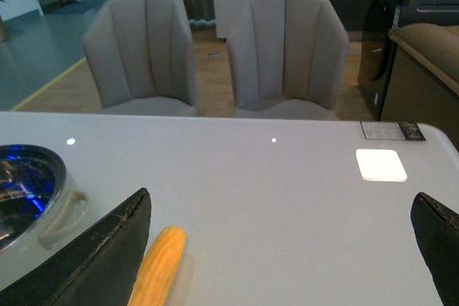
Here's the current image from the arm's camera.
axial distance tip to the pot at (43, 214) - 189 mm
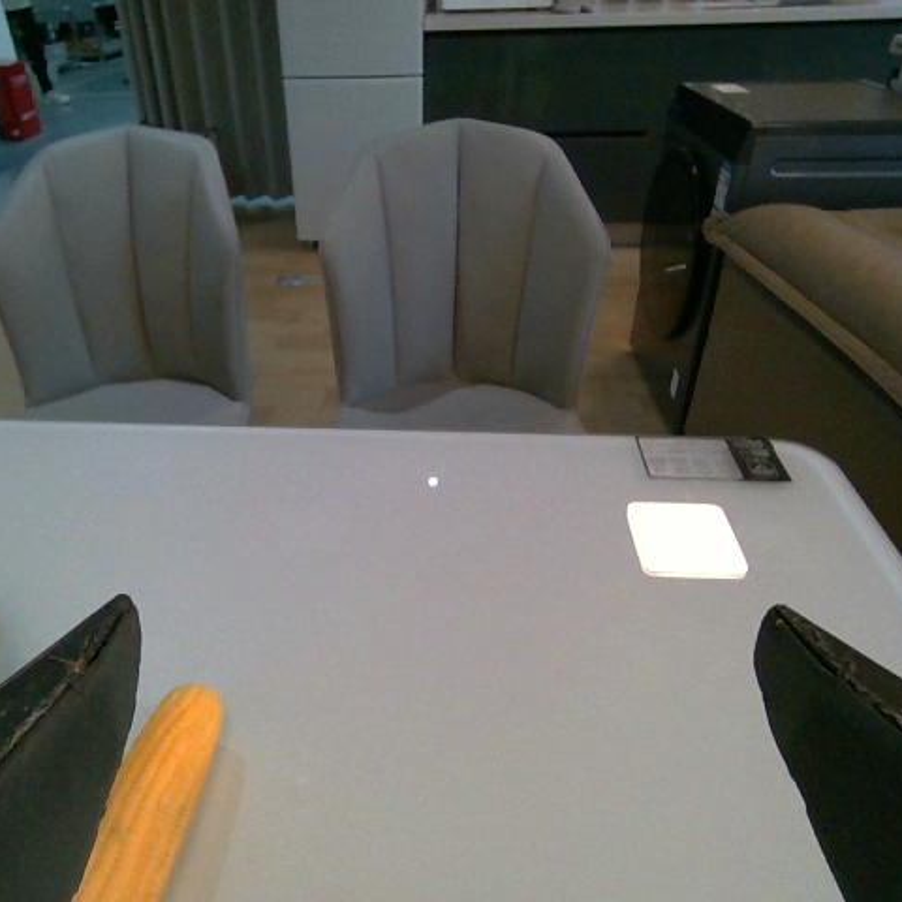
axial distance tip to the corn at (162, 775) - 188 mm
